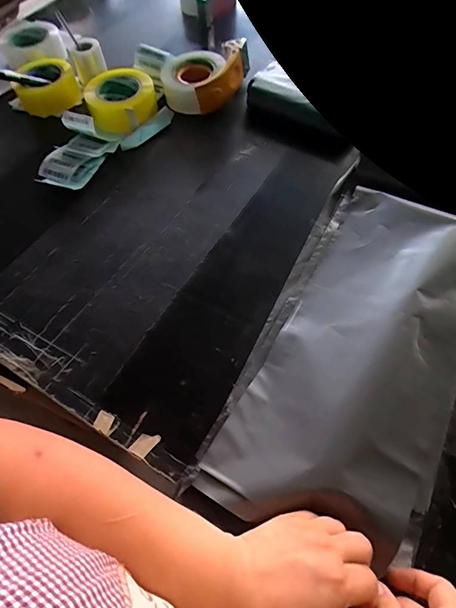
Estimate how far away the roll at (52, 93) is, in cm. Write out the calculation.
Endpoints: (12, 88), (81, 88)
Actual size: about 12.9 cm
Apparent size = 81 - 12 = 69 px
Focal length: about 370 px
Distance from the camera = focal length * actual size / apparent size = 370 * 12.9 / 69 = 69.2 cm
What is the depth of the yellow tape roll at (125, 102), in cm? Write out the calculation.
Endpoints: (84, 100), (156, 100)
Actual size: about 12.9 cm
Apparent size = 156 - 84 = 72 px
Distance from the camera = focal length * actual size / apparent size = 370 * 12.9 / 72 = 66.3 cm
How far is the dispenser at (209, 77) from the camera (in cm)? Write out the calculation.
Endpoints: (160, 73), (246, 73)
Actual size: about 16.1 cm
Apparent size = 246 - 160 = 86 px
Distance from the camera = focal length * actual size / apparent size = 370 * 16.1 / 86 = 69.3 cm
